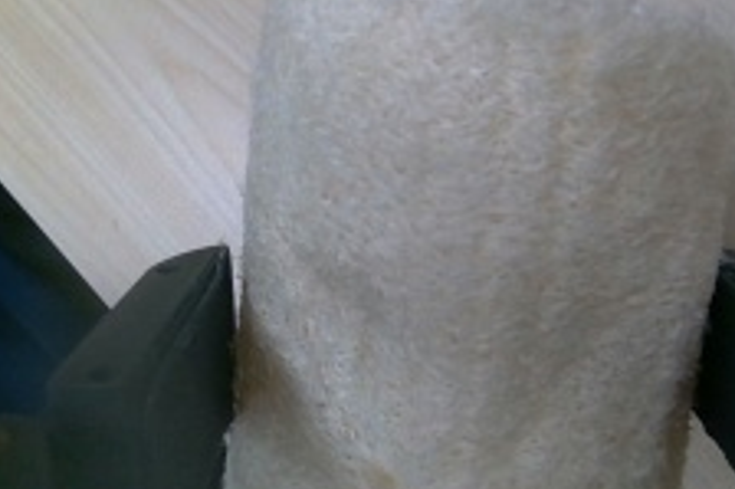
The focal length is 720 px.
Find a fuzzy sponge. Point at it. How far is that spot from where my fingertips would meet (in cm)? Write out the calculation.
Where the fingertips would meet: at (452, 290), depth ≈ 11.2 cm
Fuzzy sponge: at (474, 349), depth ≈ 7.4 cm
Forward = object depth − fingertip depth = 7.4 − 11.2 = -3.8 cm
Right of the fingertips ≈ -0.1 cm
Down from the fingertips ≈ 0.4 cm
Distance = √(forward² + right² + down²) = √((-3.8)² + (-0.1)² + 0.4²) = 3.8 cm
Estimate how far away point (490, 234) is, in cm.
7.0
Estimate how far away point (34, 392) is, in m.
0.29
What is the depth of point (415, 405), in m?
0.08
